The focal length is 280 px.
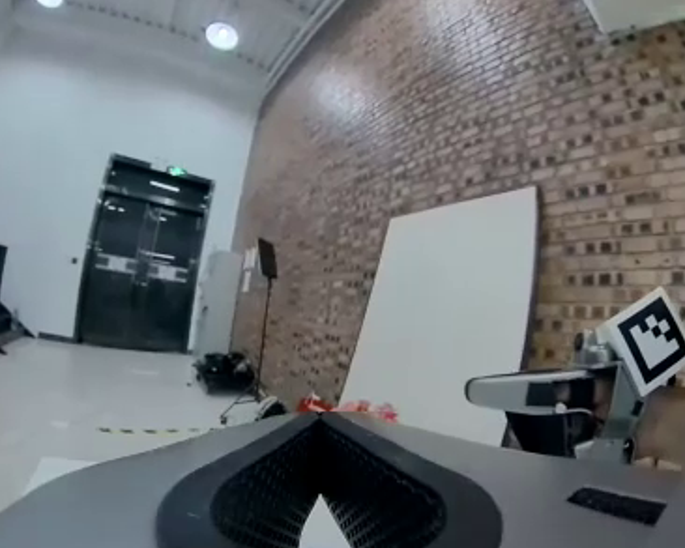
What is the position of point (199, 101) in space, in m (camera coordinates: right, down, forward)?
(-2.757, -3.433, 4.658)

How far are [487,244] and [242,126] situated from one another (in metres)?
5.686

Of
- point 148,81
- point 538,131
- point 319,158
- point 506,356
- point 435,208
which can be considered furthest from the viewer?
point 148,81

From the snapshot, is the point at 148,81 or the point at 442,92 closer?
the point at 442,92

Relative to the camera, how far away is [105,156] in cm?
368.3

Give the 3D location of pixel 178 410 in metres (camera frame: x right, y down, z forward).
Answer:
(-1.541, 1.320, 2.285)

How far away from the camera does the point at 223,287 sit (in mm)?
4168

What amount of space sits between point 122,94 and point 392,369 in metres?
6.091

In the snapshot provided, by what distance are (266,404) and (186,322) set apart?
342.9cm

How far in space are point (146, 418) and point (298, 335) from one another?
1.561 m

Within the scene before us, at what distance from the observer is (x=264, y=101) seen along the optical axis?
532.8 centimetres

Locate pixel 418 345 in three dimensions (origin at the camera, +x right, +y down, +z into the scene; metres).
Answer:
(0.358, 0.333, 1.301)

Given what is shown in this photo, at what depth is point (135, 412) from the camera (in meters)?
1.997

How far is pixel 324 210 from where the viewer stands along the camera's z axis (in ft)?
8.494

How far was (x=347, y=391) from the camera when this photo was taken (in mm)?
1515

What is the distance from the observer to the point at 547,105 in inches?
44.33

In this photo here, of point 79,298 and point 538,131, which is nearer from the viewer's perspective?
point 538,131

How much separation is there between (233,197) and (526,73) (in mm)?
5091

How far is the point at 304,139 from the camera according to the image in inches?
128.79

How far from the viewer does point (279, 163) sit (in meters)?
3.788

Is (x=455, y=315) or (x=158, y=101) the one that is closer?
(x=455, y=315)

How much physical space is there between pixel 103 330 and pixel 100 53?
5.160 metres

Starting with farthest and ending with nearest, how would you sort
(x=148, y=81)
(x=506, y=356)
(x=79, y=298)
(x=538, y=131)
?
(x=148, y=81) > (x=79, y=298) > (x=538, y=131) > (x=506, y=356)
